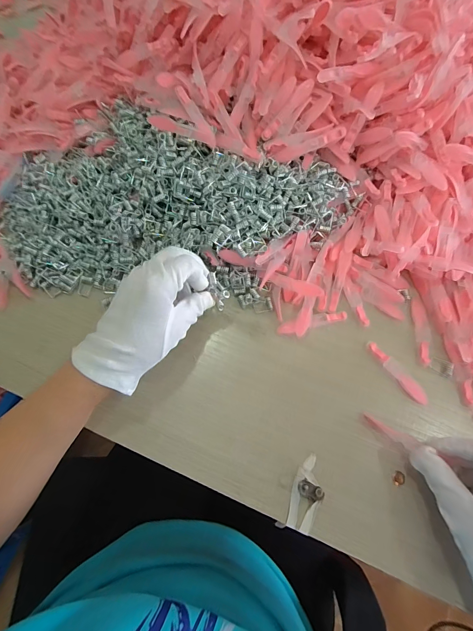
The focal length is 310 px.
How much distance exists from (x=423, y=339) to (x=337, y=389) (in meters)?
0.109

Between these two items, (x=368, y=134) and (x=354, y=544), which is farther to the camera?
(x=368, y=134)

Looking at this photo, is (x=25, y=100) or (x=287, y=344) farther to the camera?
(x=25, y=100)

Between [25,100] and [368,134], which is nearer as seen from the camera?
[368,134]

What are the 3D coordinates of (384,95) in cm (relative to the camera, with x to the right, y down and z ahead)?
(16.2, -24.0, 34.0)

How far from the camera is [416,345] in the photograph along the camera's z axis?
0.329m

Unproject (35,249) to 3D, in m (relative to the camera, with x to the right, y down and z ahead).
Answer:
(-0.229, -0.075, 0.355)

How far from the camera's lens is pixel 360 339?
0.332m

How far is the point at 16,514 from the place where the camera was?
0.868ft

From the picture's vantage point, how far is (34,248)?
0.356 m

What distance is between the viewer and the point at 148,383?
0.317 metres

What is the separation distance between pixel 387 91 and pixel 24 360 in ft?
1.603

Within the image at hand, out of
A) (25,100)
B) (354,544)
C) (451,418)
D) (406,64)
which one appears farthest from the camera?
(25,100)

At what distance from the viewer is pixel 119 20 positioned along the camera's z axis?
379 millimetres

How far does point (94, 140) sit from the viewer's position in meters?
0.377

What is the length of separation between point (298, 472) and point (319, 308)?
0.165 metres

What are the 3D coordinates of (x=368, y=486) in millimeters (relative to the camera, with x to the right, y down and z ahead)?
(119, 155, 282)

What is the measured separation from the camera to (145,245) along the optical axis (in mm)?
363

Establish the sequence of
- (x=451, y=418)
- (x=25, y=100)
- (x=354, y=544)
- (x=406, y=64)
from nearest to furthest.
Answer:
(x=354, y=544), (x=451, y=418), (x=406, y=64), (x=25, y=100)

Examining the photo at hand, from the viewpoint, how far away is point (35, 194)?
0.373 m

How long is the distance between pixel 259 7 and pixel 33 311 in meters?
0.413

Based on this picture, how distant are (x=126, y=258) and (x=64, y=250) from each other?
0.240 feet

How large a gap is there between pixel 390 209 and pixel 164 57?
12.73 inches
